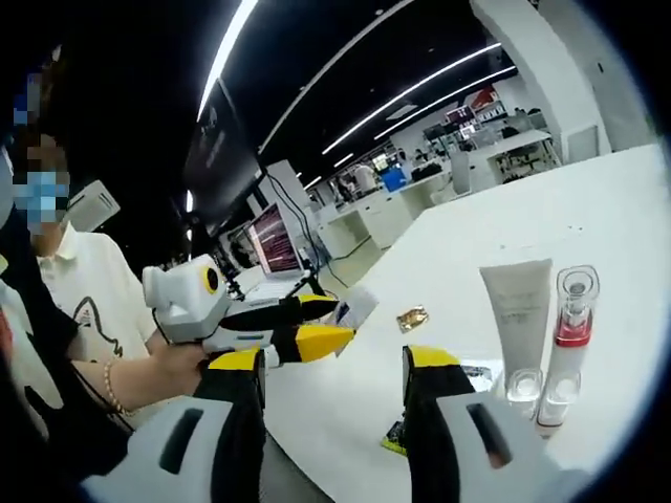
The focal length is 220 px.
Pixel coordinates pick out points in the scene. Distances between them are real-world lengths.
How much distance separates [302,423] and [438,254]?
1.867 feet

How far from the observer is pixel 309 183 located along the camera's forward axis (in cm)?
550.5

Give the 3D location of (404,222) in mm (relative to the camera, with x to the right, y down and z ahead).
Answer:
(935, -386, 2773)

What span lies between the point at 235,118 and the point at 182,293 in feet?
1.643

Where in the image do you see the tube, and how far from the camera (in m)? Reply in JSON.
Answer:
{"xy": [518, 314], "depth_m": 0.123}

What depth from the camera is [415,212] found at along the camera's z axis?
2.761 m

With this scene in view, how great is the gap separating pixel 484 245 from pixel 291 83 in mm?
3199

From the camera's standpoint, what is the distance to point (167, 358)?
163mm

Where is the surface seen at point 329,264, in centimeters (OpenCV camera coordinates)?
(-4.9, 22.9, 411.3)

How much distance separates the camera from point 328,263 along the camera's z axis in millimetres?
4242

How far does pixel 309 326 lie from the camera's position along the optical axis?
7.12 inches

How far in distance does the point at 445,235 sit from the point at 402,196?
81.52 inches

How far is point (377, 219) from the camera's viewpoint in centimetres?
301.1

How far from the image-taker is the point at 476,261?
46.1 centimetres

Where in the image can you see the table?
(587, 211)

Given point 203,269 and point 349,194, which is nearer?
point 203,269

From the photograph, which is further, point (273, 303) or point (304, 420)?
point (304, 420)

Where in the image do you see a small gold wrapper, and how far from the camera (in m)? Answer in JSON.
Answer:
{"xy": [412, 318], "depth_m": 0.431}

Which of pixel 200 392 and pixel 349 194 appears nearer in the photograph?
pixel 200 392

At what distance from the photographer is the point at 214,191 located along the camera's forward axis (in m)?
0.707
